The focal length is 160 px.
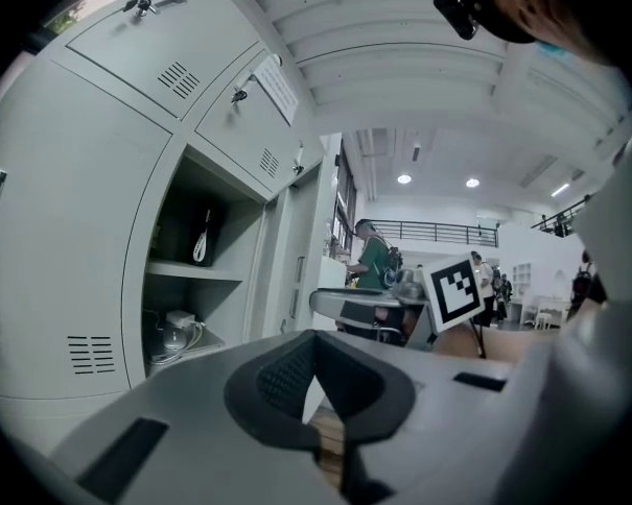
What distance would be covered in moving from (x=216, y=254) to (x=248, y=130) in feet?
1.271

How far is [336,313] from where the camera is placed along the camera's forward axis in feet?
0.557

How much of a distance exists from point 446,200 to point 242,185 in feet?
24.144

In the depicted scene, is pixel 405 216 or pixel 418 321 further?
pixel 405 216

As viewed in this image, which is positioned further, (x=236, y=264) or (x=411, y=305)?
(x=236, y=264)

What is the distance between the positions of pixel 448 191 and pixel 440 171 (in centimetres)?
115.5

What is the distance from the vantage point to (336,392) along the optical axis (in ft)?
0.253

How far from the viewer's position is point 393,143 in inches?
147.06

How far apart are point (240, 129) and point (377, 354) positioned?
44.9cm

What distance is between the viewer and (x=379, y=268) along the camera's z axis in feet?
5.481

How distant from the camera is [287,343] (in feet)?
0.273

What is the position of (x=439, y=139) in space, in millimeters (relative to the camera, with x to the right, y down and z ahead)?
(3299, -3029, 3046)

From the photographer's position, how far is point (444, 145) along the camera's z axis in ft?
10.351

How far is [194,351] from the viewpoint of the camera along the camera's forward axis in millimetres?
287

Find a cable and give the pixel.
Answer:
(196, 335)

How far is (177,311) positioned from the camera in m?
0.411

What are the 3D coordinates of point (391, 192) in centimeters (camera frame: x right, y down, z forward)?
(306.0, -244.5, 585.8)

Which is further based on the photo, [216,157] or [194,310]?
[194,310]
